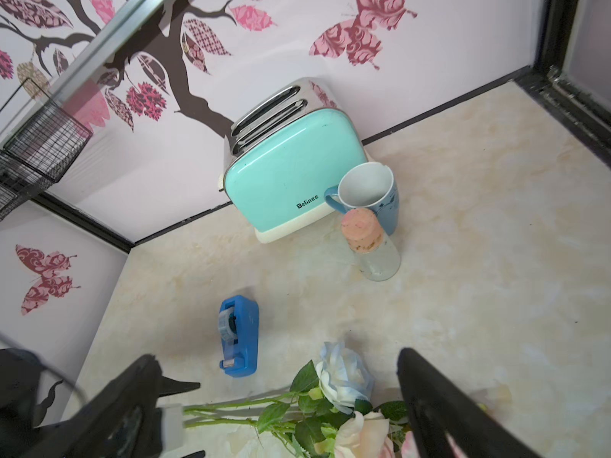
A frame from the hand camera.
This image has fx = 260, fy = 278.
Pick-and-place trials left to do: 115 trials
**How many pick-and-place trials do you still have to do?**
I still have 115 trials left to do.

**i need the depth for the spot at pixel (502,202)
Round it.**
around 40 centimetres

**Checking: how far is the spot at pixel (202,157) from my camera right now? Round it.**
around 64 centimetres

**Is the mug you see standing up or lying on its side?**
Standing upright

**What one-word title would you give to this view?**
Countertop

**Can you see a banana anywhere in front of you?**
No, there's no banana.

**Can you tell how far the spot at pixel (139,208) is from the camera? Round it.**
around 76 centimetres

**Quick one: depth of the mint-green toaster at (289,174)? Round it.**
around 44 centimetres

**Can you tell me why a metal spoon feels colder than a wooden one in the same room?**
Metal conducts heat away from the hand faster than wood does.

